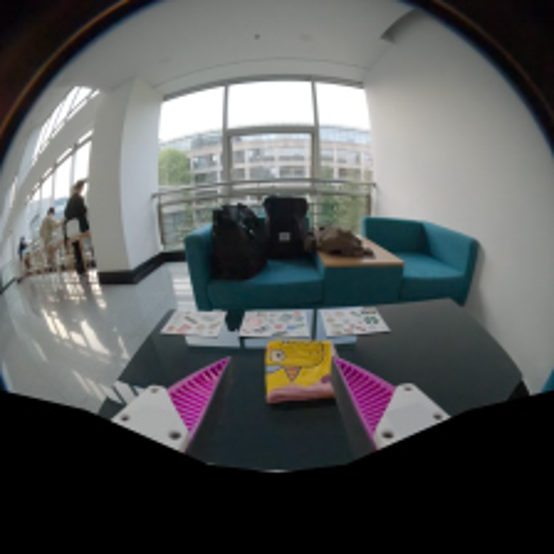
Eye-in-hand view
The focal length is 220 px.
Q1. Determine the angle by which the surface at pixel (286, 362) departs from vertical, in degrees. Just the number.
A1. 88

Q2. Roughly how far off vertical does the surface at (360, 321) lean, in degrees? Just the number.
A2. 89

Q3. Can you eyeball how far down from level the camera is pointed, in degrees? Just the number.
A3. 23

